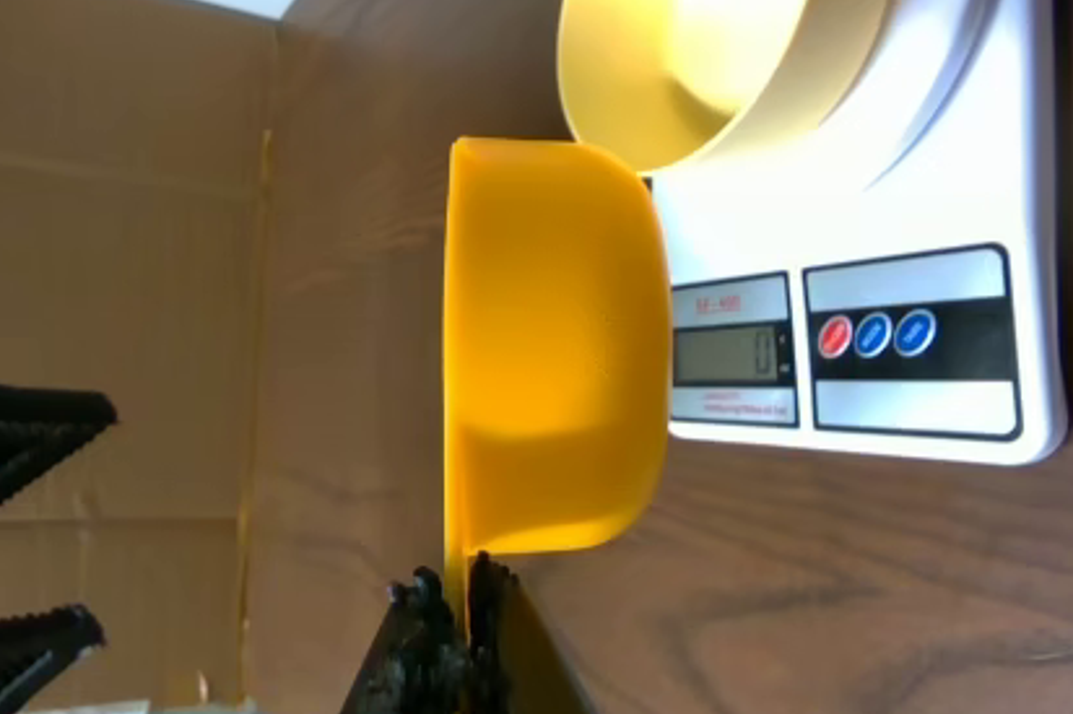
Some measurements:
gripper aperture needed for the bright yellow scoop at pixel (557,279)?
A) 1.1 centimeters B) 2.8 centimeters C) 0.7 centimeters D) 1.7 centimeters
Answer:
B
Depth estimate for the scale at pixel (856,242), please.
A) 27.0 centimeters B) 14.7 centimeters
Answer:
A
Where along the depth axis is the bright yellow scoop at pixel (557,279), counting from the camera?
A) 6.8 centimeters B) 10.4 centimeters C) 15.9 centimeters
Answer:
B
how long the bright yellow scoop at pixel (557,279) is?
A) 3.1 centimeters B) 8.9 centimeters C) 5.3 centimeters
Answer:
C
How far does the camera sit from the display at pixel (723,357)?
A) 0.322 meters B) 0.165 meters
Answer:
A
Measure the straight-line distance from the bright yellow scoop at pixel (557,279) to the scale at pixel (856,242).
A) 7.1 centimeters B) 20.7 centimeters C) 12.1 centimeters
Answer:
B
